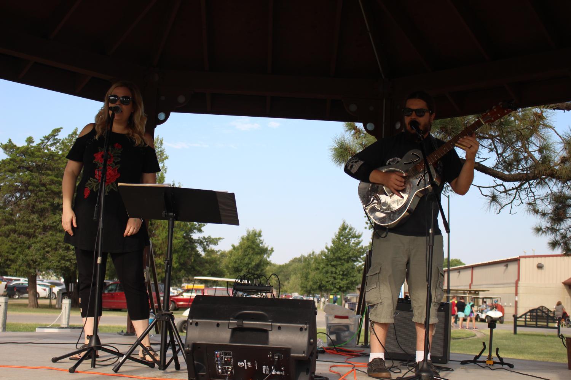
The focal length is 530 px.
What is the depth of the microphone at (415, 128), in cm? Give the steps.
Edge pixels: (411, 120), (422, 138)
Real size across the line of sight ~ 14.0 cm
Size in pixels = sqrt((422 - 411)**2 + (138 - 120)**2) = 21 px
Distance = focal length * real size / size in pixels = 530 * 14.0 / 21 = 353.3 cm
